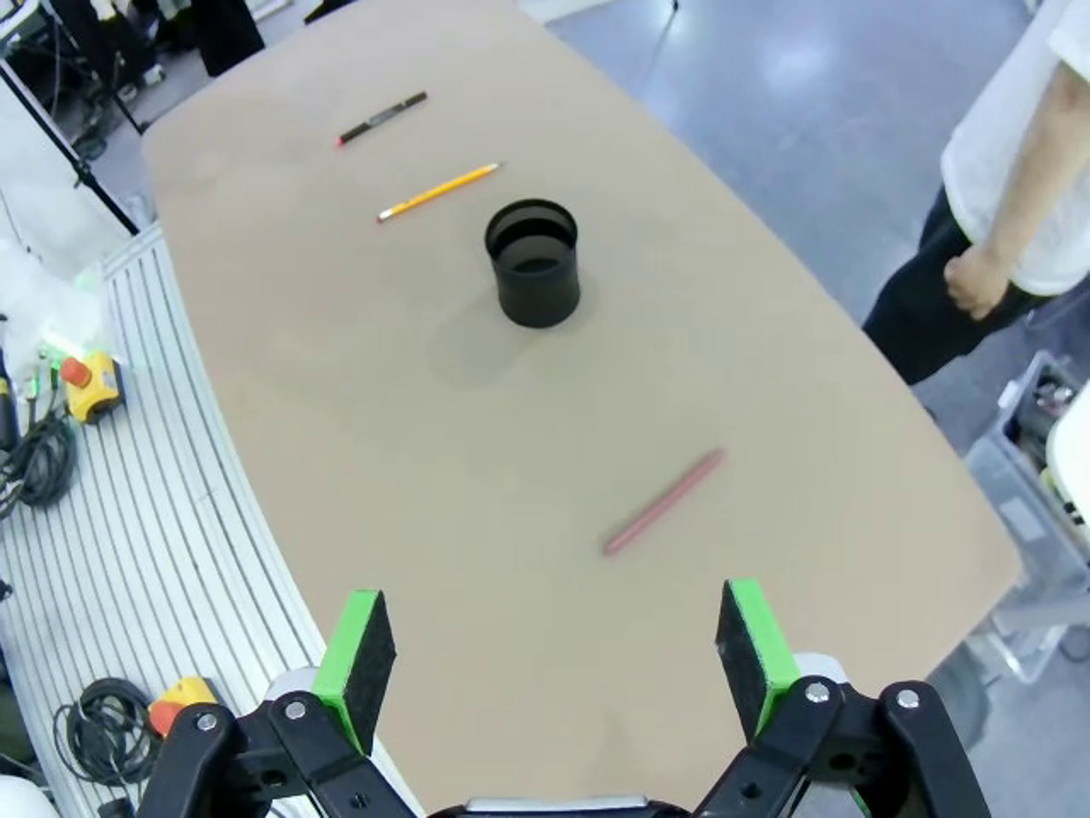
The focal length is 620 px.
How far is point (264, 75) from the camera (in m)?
0.781
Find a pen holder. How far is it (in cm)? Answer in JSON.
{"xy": [532, 234], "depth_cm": 57.4}
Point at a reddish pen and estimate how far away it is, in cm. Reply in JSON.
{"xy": [712, 459], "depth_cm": 54.2}
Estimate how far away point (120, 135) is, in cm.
208.8
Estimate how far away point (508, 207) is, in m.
0.535
